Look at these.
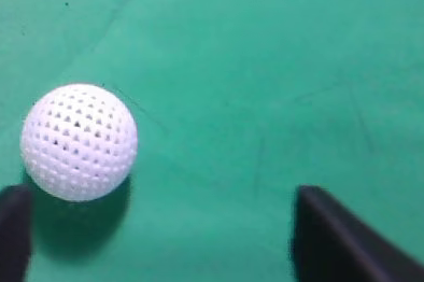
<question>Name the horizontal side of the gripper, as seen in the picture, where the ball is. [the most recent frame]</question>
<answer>Left</answer>
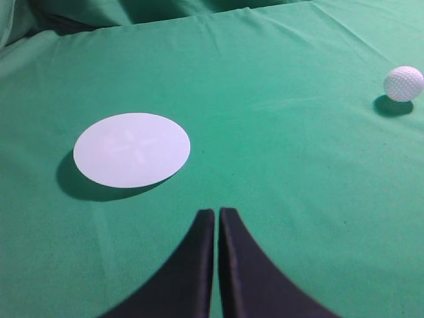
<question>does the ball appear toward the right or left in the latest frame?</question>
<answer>Right</answer>
